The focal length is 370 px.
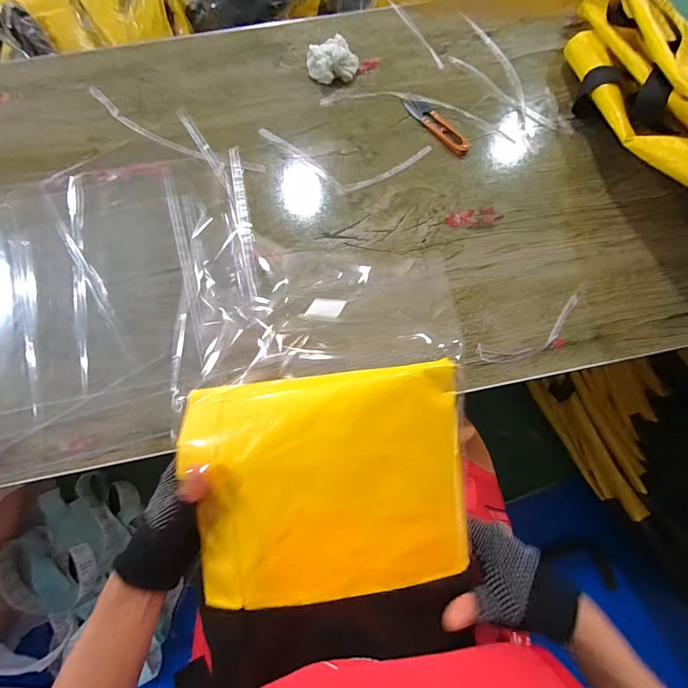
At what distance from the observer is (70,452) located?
0.409 meters

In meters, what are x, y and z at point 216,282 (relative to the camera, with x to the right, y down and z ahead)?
(-0.147, -0.071, 0.426)

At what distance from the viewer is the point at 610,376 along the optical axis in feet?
2.356

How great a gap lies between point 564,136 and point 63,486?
1148mm

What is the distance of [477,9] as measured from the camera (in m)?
0.567

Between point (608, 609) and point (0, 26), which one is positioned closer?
point (608, 609)

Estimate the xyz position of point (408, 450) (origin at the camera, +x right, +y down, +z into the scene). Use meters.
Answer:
(0.051, 0.084, 0.291)

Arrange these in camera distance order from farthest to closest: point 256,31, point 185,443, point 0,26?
point 0,26 → point 256,31 → point 185,443

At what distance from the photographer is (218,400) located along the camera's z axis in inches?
13.31

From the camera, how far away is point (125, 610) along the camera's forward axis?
299mm

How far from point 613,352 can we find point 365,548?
37.3cm

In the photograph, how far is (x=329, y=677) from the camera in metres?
0.245

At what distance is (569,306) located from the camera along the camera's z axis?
454 millimetres

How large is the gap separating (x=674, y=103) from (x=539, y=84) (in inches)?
7.10

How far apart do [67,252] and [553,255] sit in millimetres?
610

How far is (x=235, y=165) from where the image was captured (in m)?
0.491

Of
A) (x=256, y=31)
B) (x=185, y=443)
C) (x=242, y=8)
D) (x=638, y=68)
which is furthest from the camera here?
(x=242, y=8)

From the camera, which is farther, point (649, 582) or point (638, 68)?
point (649, 582)

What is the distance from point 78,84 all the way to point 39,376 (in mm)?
426

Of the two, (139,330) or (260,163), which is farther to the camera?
(260,163)

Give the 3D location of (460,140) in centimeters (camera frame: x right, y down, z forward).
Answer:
(15.8, -27.7, 50.2)

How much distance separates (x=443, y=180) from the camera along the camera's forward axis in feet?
1.623

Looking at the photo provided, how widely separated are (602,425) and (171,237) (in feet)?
2.698
